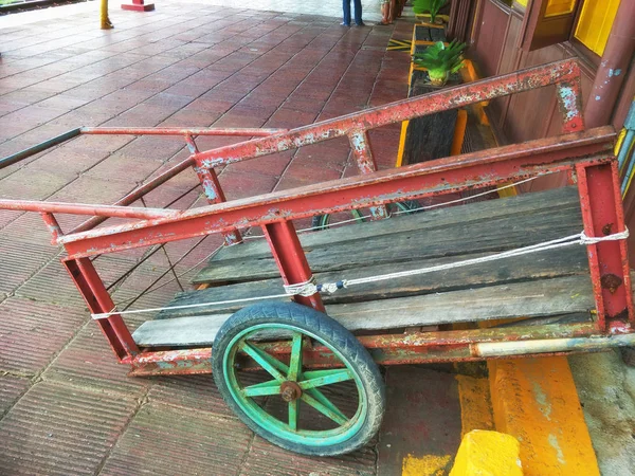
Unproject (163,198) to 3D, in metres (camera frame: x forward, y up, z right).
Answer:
(4.27, 0.35, -1.36)

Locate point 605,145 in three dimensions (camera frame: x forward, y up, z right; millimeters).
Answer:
(1309, 250, 780)

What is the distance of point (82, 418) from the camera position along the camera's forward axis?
233 centimetres

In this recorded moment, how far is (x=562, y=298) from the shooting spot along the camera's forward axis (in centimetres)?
179

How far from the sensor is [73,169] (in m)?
4.70

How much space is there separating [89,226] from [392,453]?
1.67 metres

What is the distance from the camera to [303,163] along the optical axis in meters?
4.81

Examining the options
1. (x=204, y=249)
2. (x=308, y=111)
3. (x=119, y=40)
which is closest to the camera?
(x=204, y=249)

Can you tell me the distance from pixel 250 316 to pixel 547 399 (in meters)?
1.32

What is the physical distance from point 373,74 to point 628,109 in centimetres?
585

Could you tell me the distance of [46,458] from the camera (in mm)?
2145

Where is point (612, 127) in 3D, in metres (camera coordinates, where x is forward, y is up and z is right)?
(1.29, 0.30, 0.79)

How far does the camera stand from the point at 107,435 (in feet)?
7.37

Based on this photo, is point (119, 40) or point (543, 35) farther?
point (119, 40)

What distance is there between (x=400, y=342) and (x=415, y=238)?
815mm

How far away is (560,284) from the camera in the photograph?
6.18ft

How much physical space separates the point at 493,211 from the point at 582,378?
89 centimetres

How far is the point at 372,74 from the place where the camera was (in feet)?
25.5

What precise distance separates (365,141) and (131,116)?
14.6ft

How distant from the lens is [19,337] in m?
2.79

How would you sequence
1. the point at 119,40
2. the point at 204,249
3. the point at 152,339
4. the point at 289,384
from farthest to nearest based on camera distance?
1. the point at 119,40
2. the point at 204,249
3. the point at 152,339
4. the point at 289,384

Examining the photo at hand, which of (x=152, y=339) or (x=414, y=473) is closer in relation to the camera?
(x=414, y=473)
